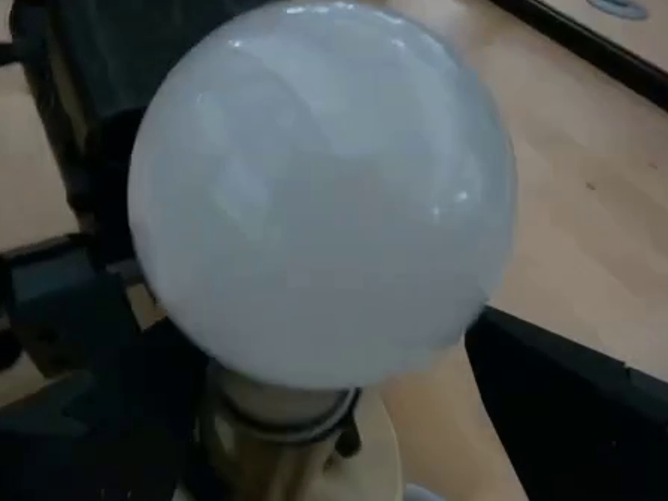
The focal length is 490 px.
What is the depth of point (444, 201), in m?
0.067
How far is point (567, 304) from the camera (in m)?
0.241
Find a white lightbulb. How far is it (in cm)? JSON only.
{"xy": [322, 178], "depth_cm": 6.4}
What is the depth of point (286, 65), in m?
0.068
